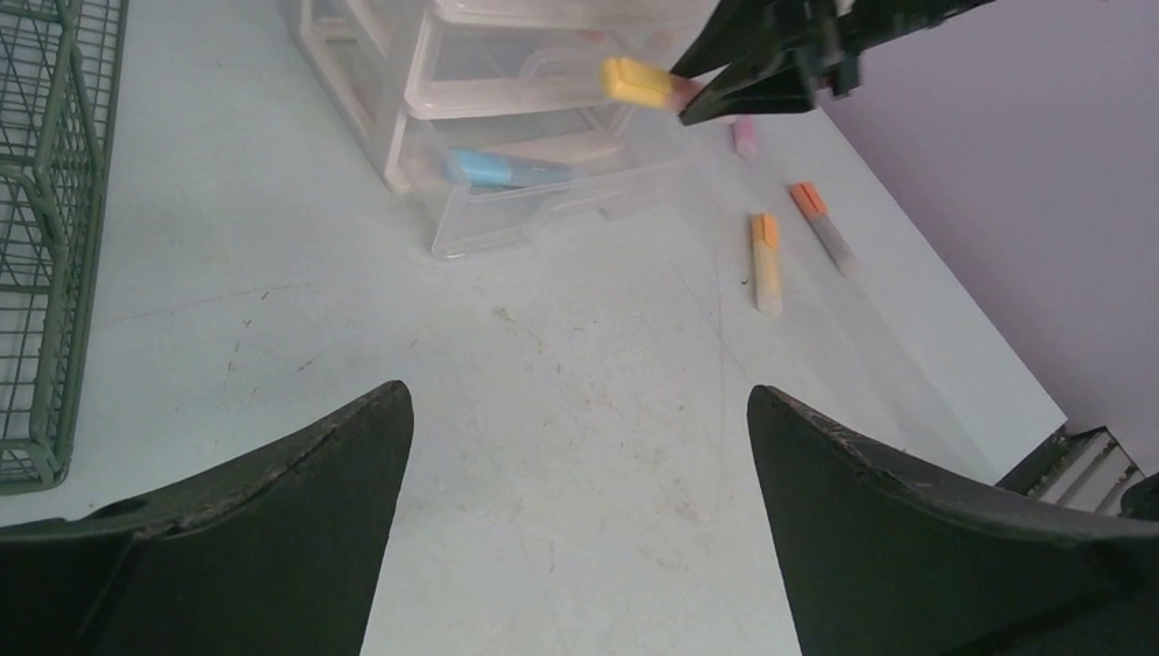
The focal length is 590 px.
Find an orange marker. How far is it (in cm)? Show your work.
Position in the image: (802, 190)
Endpoints: (798, 183), (854, 272)
Apparent size = sqrt((854 - 798)^2 + (272 - 183)^2) = 105 px
True size: about 11.3 cm
Depth = focal length * true size / apparent size = 590 * 11.3 / 105 = 63.5 cm
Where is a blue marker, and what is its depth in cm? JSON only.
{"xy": [492, 170], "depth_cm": 41.4}
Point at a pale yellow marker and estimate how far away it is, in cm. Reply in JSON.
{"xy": [766, 235], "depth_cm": 54.5}
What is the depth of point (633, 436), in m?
0.38
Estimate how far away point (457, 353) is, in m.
0.36
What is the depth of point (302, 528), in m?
0.09
